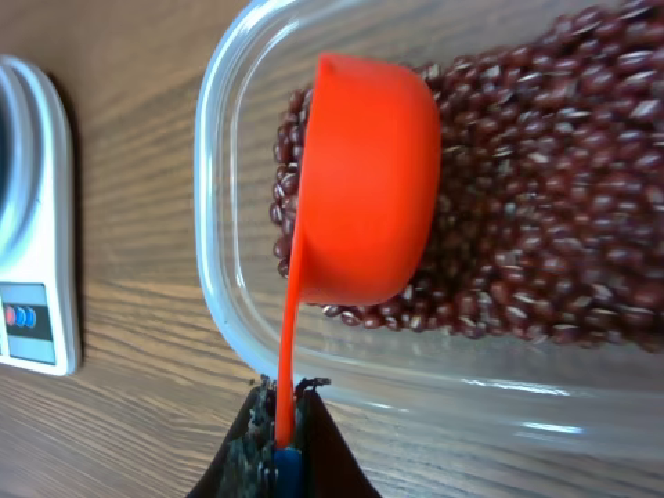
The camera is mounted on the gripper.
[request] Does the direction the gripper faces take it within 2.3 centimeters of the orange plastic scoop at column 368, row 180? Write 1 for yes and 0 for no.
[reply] 0
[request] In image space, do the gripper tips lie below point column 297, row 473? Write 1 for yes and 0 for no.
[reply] 0
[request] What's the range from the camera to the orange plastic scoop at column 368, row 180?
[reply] 9.2 centimeters
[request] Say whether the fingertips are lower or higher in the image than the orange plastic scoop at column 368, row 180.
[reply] lower
